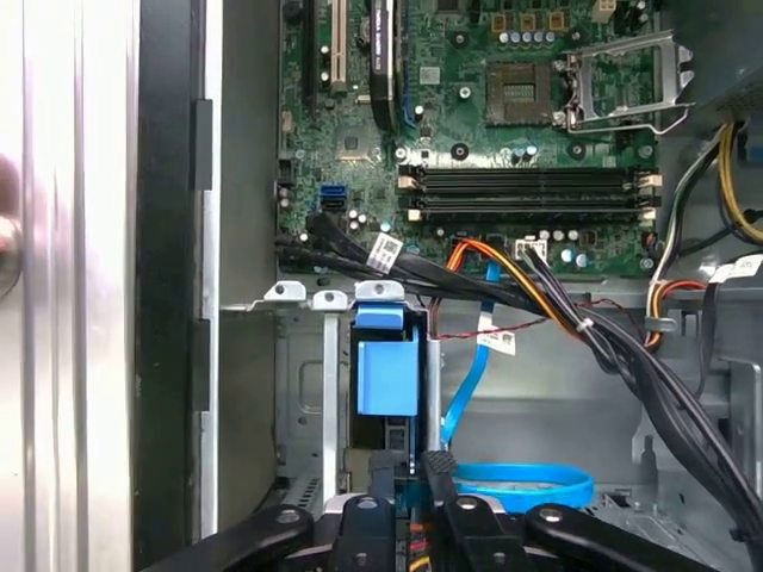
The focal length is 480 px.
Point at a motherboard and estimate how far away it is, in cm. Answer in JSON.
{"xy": [427, 134], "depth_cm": 30.8}
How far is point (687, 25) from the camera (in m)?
0.278
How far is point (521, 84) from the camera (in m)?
0.306
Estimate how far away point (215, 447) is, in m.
0.163
